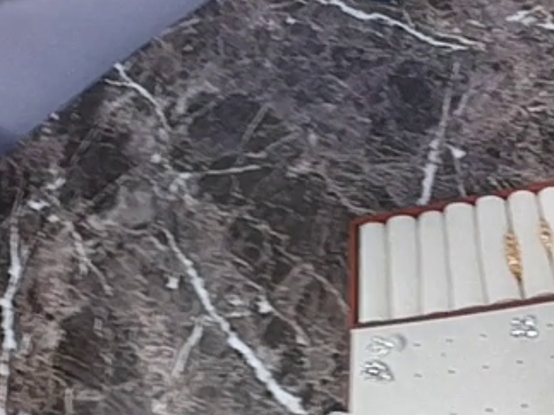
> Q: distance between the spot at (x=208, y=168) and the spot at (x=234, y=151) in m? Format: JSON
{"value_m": 0.022}
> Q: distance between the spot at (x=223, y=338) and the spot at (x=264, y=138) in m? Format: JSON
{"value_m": 0.149}
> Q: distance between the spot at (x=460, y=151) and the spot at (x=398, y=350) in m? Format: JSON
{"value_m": 0.134}
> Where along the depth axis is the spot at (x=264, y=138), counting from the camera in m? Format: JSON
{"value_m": 0.405}
